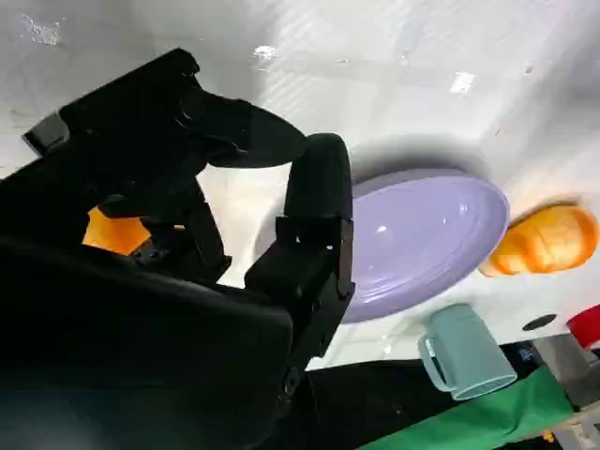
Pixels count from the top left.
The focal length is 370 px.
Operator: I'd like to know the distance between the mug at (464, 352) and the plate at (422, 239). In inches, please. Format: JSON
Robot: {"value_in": 7.3}
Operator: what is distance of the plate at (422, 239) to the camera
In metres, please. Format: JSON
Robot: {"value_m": 0.310}
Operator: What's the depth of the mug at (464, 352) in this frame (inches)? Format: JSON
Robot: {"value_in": 16.2}
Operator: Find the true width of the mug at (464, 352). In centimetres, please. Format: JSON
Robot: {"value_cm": 8.7}
